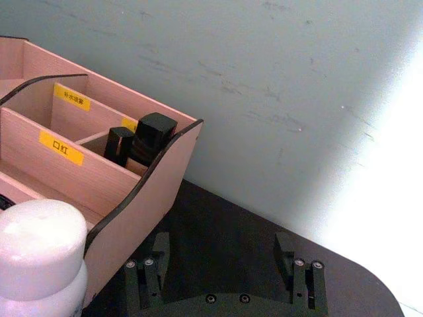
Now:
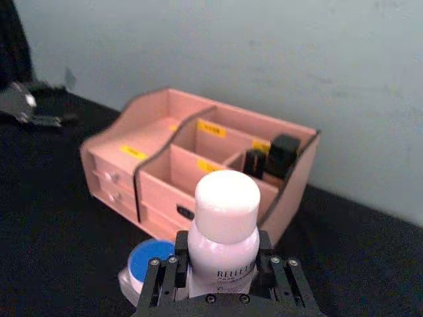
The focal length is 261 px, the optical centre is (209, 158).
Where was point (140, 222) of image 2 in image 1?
out of view
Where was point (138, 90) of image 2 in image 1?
out of view
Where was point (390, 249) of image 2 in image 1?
[255, 250]
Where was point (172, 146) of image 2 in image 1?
[5, 109]
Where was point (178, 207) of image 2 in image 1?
out of view
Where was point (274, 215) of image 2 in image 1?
[131, 210]
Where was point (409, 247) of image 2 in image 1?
[271, 247]
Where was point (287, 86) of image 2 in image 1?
[176, 71]
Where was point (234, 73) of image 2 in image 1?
[120, 44]
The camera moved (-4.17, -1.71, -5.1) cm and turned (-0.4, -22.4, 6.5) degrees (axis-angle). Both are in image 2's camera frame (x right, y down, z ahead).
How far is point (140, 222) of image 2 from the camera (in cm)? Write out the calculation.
Match in image 1: out of view, so can't triangulate
Depth ≈ 36.2 cm
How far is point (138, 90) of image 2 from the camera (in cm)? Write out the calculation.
Match in image 1: out of view, so can't triangulate
Depth ≈ 65.7 cm
